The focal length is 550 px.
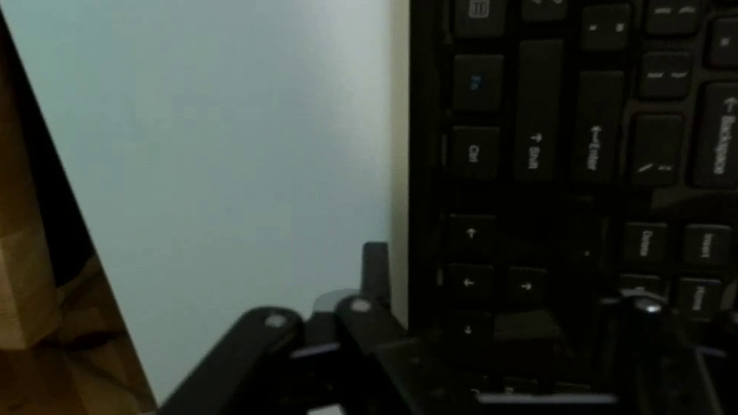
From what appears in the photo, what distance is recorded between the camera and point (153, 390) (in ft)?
0.849

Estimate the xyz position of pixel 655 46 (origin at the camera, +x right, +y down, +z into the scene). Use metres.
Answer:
(0.090, -0.050, 0.174)

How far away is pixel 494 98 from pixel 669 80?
0.054 metres

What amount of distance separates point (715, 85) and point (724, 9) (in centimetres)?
2.2

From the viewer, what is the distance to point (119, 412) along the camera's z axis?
120.5 centimetres

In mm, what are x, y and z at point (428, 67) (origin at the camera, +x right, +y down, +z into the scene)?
(20, -48, 191)

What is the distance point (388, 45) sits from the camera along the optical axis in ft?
0.670

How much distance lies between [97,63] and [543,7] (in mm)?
171

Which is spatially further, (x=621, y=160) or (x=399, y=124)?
(x=399, y=124)

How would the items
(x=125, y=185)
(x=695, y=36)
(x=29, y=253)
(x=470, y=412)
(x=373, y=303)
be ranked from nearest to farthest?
(x=470, y=412) → (x=373, y=303) → (x=695, y=36) → (x=125, y=185) → (x=29, y=253)

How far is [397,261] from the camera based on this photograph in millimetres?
224

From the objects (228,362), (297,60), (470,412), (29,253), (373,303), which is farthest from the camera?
(29,253)

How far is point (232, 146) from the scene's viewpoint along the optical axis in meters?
0.223

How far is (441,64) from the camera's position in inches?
7.45

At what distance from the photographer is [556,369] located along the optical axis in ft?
0.670

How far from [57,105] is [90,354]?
1.127 m

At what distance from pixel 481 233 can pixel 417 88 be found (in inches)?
2.22

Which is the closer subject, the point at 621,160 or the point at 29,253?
the point at 621,160

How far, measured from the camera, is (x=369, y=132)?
21.3 cm

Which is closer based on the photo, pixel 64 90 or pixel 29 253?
pixel 64 90

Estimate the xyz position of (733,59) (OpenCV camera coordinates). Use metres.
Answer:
(0.110, -0.045, 0.167)

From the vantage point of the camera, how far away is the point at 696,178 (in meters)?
0.177

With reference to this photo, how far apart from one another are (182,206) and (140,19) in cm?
7.5
